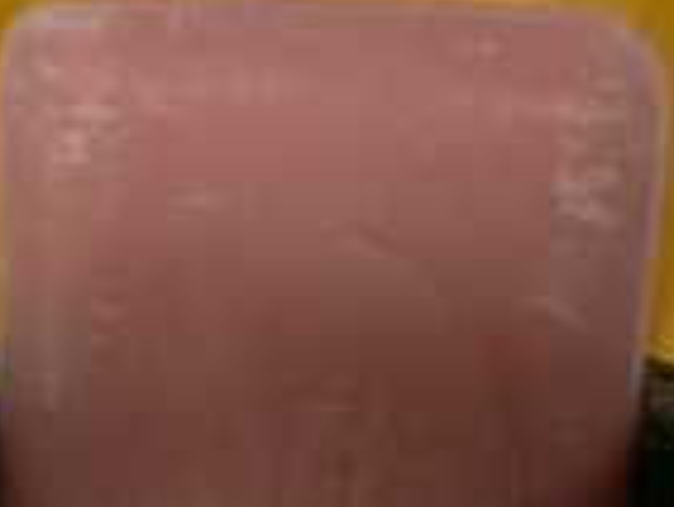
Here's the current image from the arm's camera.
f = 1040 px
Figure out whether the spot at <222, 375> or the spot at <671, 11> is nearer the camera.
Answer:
the spot at <222, 375>
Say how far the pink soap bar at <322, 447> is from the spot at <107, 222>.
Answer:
2.1 centimeters
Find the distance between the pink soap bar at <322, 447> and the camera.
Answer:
7.0 centimeters
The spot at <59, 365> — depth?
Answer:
7.1 centimeters
